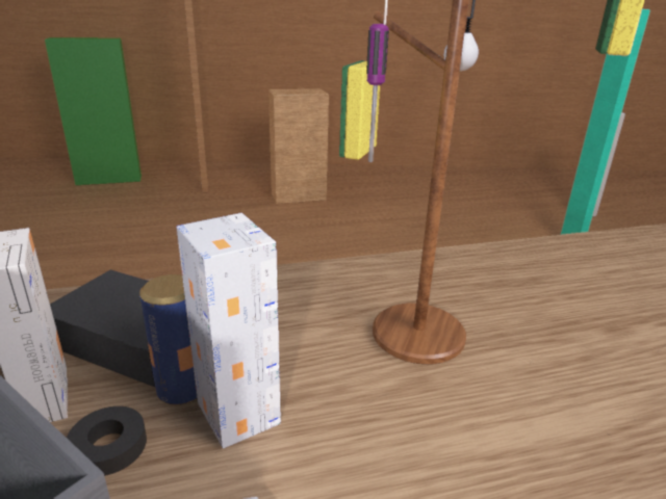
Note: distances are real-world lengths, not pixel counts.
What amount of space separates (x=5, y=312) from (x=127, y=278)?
0.226m

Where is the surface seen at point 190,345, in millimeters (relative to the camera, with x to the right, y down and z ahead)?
(-143, 97, 514)

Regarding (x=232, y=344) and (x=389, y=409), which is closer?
(x=232, y=344)

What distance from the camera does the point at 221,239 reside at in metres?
0.427

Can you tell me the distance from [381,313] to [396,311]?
0.022 metres

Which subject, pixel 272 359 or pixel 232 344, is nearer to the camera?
pixel 232 344

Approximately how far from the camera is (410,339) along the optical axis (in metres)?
0.632

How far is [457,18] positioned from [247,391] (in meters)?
0.406

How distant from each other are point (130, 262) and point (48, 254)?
39.0 centimetres

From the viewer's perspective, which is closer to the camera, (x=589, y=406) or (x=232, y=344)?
(x=232, y=344)

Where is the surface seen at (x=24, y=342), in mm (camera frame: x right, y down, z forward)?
(-284, 86, 468)

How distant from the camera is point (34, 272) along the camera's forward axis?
1.599ft

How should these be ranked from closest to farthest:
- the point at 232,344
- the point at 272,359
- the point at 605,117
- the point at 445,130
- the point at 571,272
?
the point at 232,344
the point at 272,359
the point at 445,130
the point at 571,272
the point at 605,117

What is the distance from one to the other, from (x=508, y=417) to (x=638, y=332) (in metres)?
0.276

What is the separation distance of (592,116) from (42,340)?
92.22 inches

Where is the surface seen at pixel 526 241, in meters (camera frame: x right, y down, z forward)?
(0.352, -0.014, 0.927)

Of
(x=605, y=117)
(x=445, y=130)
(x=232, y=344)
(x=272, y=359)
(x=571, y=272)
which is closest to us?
(x=232, y=344)

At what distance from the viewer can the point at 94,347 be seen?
581mm

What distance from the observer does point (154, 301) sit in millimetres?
480

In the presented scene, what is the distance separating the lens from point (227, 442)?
19.32 inches

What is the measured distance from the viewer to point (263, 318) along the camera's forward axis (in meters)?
0.454

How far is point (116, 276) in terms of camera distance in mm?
678

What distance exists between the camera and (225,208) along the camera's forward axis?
2800 mm
